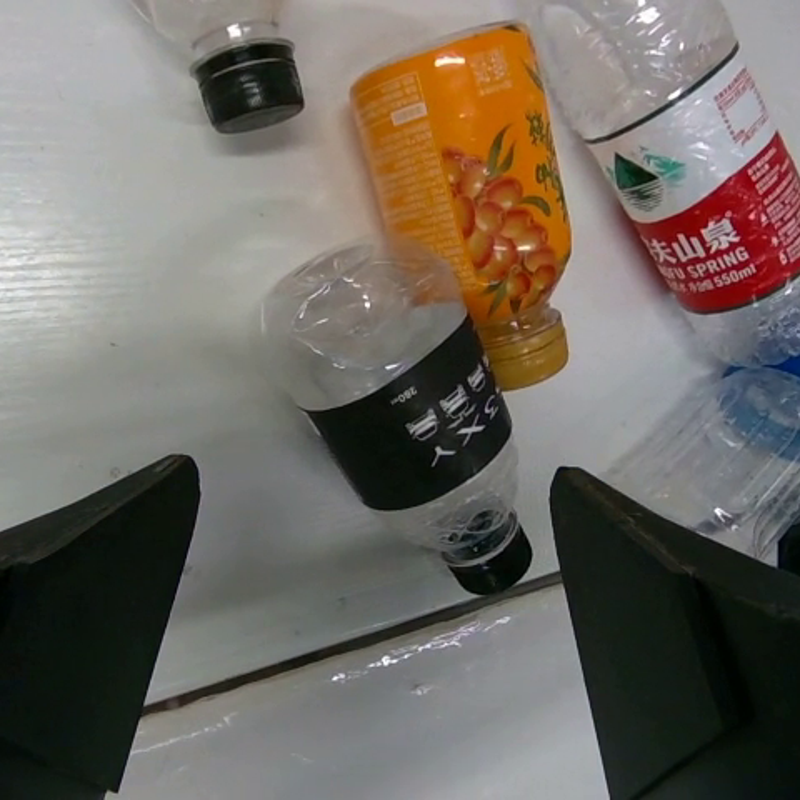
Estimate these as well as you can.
What's the left-right separation from the fingertips to the red-labelled bottle at [697, 167] (mm)? A rough figure will do. Number only. Positive means left. -117
Would the gripper still be short of the red-labelled bottle at [697, 167] after advancing 300 millimetres in the direction it points? Write 1 for yes and 0 for no. 0
Please say distance from gripper finger tip until the short orange bottle at [470, 184]. [mm] A rough figure will do. Number only. 101
